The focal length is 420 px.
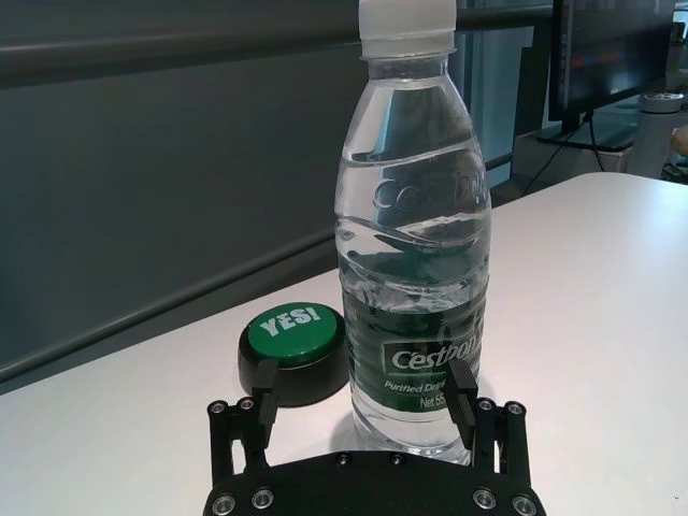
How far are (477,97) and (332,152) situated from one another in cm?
64.6

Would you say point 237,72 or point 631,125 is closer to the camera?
point 237,72

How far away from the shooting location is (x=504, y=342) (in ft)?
1.032

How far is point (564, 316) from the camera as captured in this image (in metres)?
0.336

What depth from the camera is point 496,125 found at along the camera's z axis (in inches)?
52.77

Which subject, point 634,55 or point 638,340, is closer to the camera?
point 638,340

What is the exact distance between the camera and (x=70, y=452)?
0.854ft

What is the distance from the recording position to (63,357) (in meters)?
0.565

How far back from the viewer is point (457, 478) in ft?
0.331

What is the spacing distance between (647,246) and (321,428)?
380 mm

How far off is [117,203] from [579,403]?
0.725m

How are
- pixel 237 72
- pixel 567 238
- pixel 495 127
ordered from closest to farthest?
pixel 567 238
pixel 237 72
pixel 495 127

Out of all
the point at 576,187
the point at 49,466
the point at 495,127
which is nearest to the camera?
the point at 49,466

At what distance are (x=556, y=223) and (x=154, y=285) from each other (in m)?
0.690

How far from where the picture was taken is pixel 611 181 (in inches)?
23.34

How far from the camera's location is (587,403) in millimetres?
258

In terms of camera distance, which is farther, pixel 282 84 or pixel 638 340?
pixel 282 84

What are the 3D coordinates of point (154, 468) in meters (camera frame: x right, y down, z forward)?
(-0.109, 0.124, 0.245)

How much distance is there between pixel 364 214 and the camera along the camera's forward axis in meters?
0.150

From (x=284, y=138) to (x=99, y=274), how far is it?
1.435 ft

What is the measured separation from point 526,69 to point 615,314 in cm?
99.3

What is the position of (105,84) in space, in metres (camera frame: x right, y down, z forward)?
(-0.372, -0.274, 0.662)

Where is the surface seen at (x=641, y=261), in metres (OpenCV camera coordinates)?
(0.287, 0.004, 0.399)
